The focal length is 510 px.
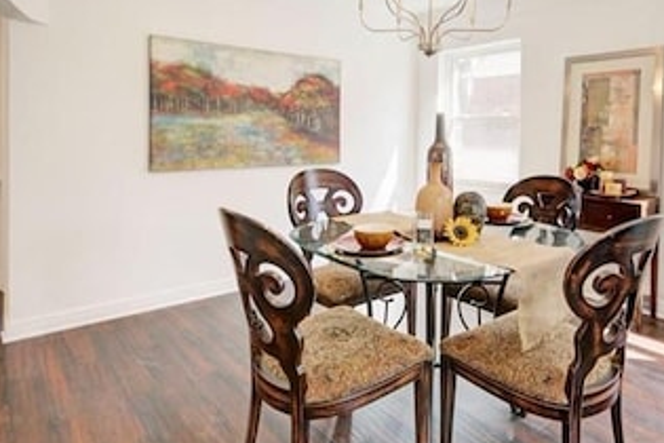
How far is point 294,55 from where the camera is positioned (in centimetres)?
422

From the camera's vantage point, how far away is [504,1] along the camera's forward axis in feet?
13.2

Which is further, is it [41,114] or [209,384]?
[41,114]

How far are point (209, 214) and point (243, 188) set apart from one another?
0.32 m

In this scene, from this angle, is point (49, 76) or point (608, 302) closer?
point (608, 302)

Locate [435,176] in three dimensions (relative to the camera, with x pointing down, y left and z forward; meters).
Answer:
(-0.22, -0.49, 2.28)

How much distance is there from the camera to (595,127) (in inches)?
138

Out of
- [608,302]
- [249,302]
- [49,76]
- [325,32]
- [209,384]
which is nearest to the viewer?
[608,302]

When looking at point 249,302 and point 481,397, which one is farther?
point 481,397

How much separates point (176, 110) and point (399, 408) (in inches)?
101

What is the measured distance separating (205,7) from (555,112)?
2855mm

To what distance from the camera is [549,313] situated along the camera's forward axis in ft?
5.60

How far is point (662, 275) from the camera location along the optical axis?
3.31m

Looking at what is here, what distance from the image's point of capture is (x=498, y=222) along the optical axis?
257 cm

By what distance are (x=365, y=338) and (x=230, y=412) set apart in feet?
3.04

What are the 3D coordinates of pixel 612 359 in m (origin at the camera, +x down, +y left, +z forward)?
(0.47, -1.00, 1.76)

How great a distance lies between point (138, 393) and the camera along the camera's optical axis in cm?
280

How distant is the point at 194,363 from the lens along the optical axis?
3088mm

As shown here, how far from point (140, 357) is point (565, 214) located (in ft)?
8.28

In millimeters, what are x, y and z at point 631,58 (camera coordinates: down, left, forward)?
(-1161, -2143, 3207)

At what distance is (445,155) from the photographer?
243 centimetres

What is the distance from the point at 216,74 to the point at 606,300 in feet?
10.6

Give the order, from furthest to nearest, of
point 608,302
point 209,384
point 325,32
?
point 325,32
point 209,384
point 608,302
